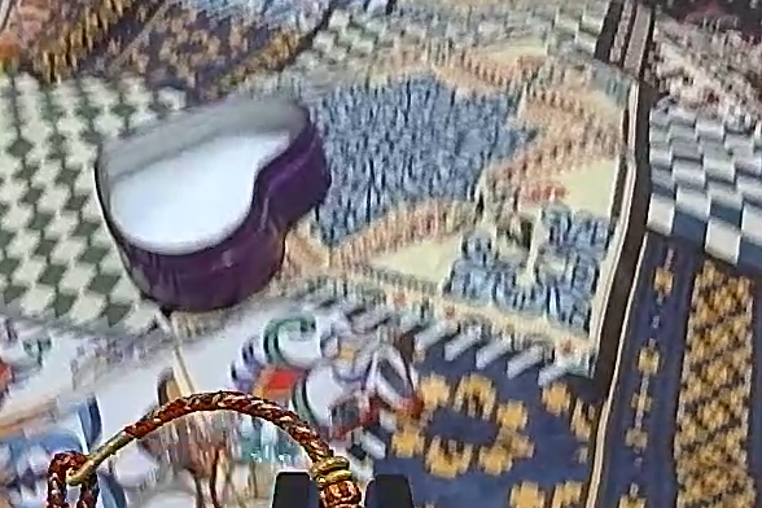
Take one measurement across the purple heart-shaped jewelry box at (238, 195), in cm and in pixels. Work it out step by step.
Real size ≈ 9.3 cm
Opposite edges: (118, 244), (325, 161)
Apparent size = √((325 − 118)² + (244 − 161)²) = 223 px
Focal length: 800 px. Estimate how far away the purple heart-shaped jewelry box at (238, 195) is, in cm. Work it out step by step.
Depth = focal length × real size / apparent size = 800 × 9.3 / 223 = 33.4 cm
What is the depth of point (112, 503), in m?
0.217
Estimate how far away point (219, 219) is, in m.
0.303
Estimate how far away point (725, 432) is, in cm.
23.0
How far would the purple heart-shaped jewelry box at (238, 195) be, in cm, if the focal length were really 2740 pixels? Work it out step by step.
Depth = focal length × real size / apparent size = 2740 × 9.3 / 223 = 114.3 cm
